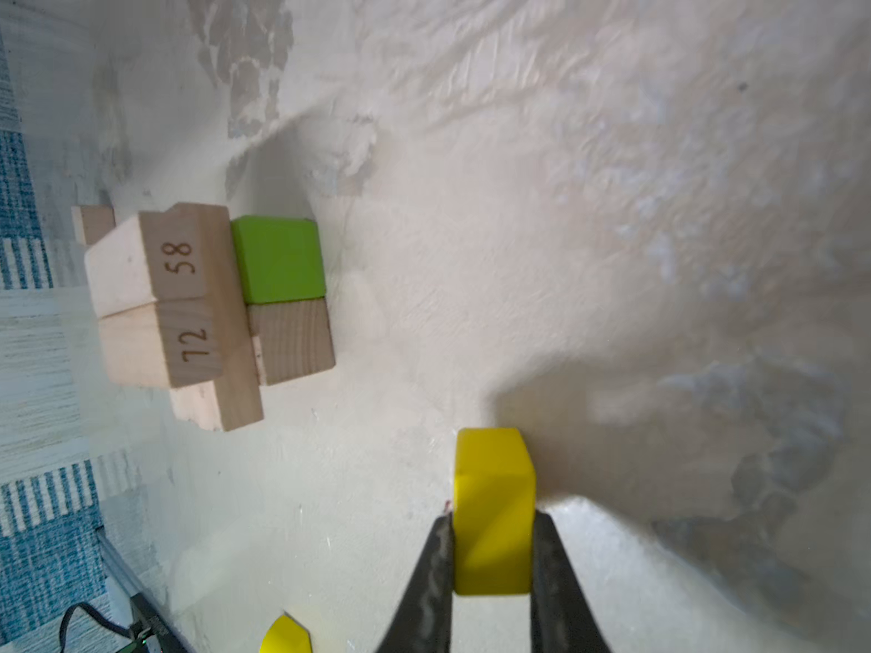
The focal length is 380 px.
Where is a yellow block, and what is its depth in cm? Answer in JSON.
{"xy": [495, 467], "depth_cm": 9.0}
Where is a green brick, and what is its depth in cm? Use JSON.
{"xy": [277, 243], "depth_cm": 14.1}
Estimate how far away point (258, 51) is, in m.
0.162
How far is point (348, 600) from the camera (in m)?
0.186
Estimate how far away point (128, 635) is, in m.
0.455
